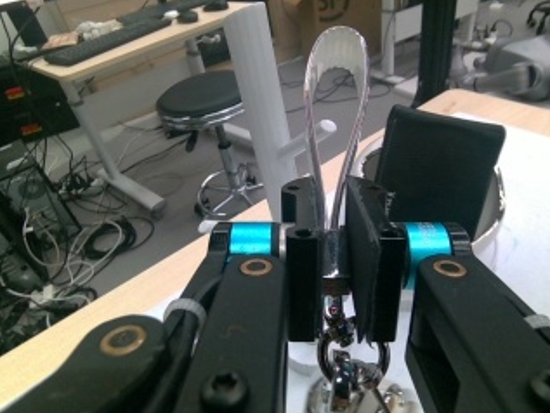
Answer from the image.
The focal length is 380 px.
The camera is separated from the keyboard at (104, 37) by 54 inches.
Seen from the camera, the spot at (70, 111) lies further off than the spot at (2, 292) by about 45 inches.
Taking depth into account, the spot at (172, 117) and the keyboard at (104, 37) are 22 inches apart.
The picture puts the spot at (524, 377) at a depth of 2 inches.
The estimated distance from the spot at (163, 137) to the spot at (453, 313) is 87 inches.
Looking at the spot at (163, 137) and the spot at (505, 349), what sits nearer the lens is the spot at (505, 349).
Along the camera's viewing axis, the spot at (172, 117) is 42 inches out.
